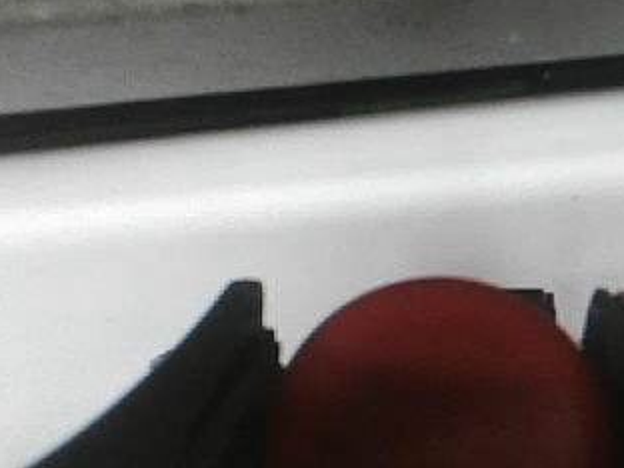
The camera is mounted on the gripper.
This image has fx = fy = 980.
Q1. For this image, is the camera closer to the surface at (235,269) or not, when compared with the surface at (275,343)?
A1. no

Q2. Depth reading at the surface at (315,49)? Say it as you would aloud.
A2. fifteen centimetres

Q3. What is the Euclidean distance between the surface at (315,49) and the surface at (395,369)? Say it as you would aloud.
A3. six centimetres

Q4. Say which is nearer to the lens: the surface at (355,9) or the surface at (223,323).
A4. the surface at (223,323)

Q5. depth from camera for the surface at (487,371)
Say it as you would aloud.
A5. ten centimetres

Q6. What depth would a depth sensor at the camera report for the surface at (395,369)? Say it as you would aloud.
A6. ten centimetres

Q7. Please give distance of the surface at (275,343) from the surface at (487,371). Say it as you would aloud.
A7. three centimetres

